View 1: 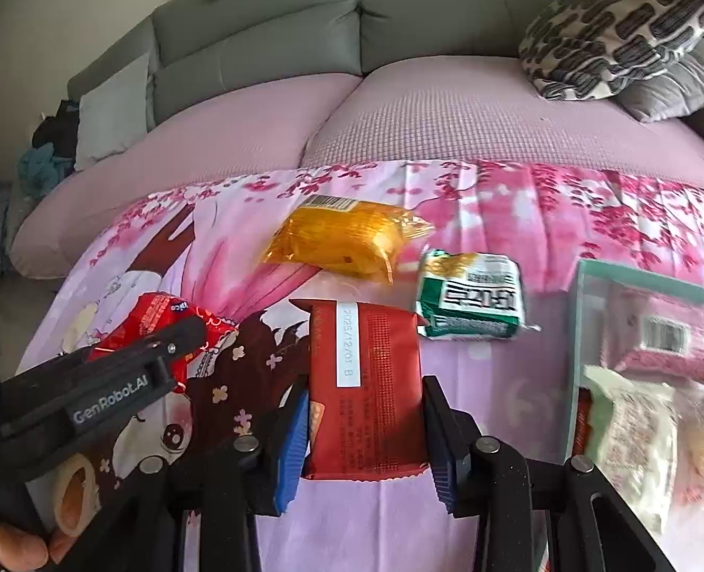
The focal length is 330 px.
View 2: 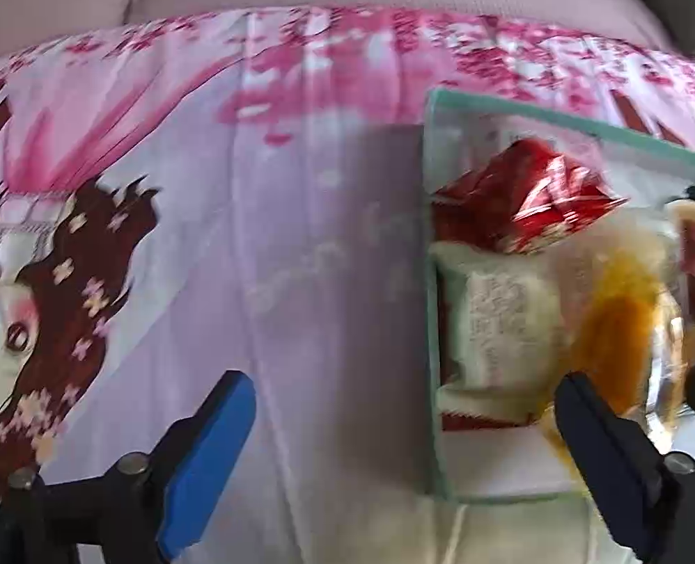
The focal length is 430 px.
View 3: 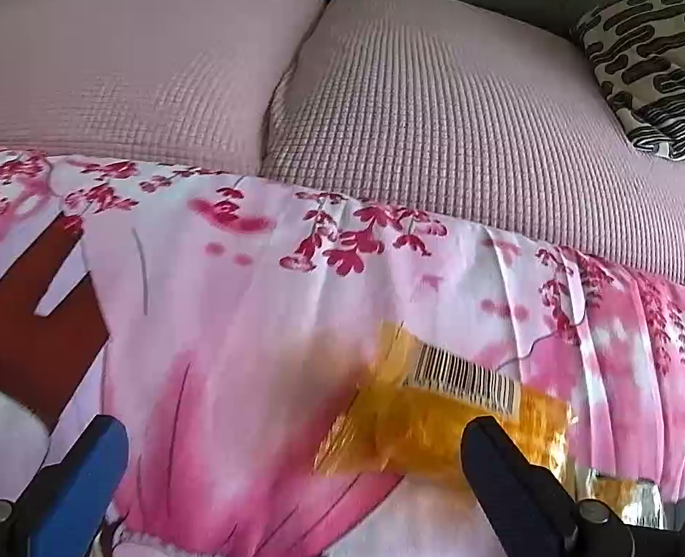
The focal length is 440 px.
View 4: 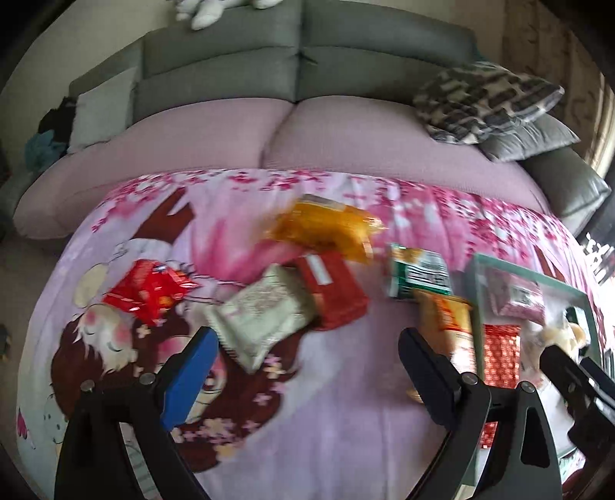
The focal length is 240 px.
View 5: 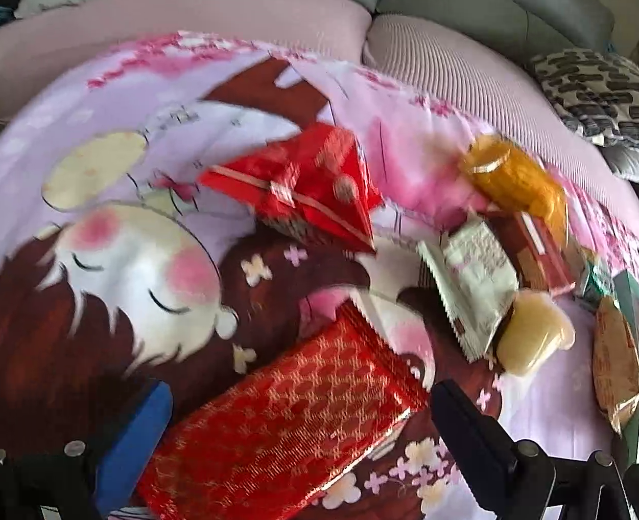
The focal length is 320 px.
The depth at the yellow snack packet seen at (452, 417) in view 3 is 6.0 in.
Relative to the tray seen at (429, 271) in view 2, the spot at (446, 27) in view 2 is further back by 5.8 in.
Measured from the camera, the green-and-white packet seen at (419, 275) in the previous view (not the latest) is 7.7 in away.
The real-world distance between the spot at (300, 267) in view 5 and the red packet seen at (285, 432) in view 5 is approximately 3.0 in.
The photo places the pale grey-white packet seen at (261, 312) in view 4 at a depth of 7.3 in.
